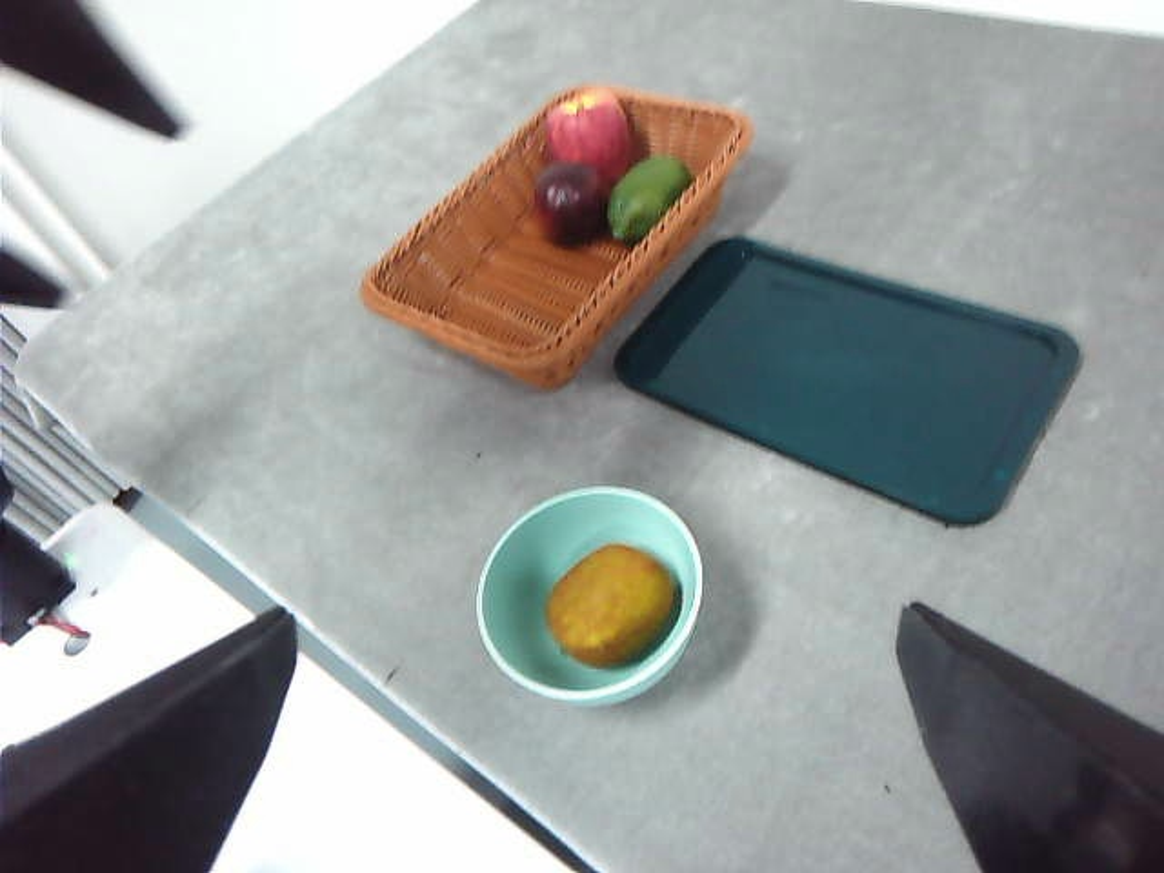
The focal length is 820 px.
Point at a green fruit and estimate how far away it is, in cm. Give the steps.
Position in the image: (657, 180)
Edge pixels: (611, 231), (675, 159)
Apparent span = sqrt((675 - 611)^2 + (231 - 159)^2) = 96 px
True span: about 7.3 cm
Distance = focal length * true span / apparent span = 820 * 7.3 / 96 = 62.4 cm
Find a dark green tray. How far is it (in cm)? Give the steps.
Position in the image: (919, 395)
Edge pixels: (675, 288), (1036, 440)
Apparent span = sqrt((1036 - 675)^2 + (440 - 288)^2) = 392 px
True span: about 26.6 cm
Distance = focal length * true span / apparent span = 820 * 26.6 / 392 = 55.6 cm
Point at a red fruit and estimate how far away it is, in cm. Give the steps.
Position in the image: (588, 128)
Edge pixels: (552, 109), (632, 153)
Apparent span = sqrt((632 - 552)^2 + (153 - 109)^2) = 91 px
True span: about 7.3 cm
Distance = focal length * true span / apparent span = 820 * 7.3 / 91 = 65.8 cm
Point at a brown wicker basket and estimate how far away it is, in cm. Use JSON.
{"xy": [475, 277], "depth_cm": 66.8}
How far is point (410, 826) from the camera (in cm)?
42.5
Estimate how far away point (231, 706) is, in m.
0.104
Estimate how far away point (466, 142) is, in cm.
81.5
